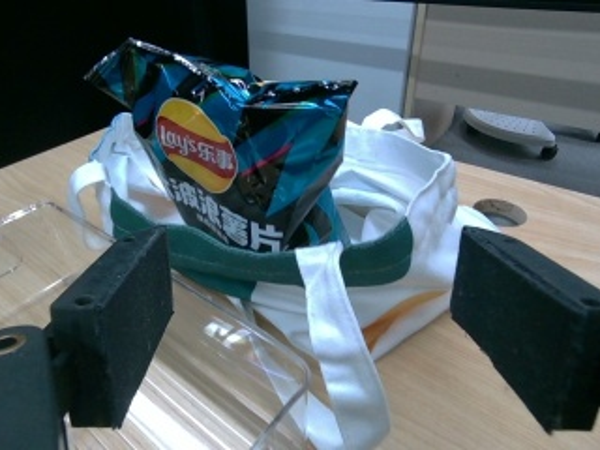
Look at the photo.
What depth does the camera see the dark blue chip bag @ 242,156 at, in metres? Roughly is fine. It's 0.20m away.
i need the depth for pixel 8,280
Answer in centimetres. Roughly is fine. The depth is 35cm.
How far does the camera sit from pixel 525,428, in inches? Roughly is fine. The depth is 10in.
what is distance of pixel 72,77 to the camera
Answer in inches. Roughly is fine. Roughly 51in from the viewpoint.
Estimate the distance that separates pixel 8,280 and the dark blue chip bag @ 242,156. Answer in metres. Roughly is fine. I get 0.28m.
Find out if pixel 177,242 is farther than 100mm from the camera yep
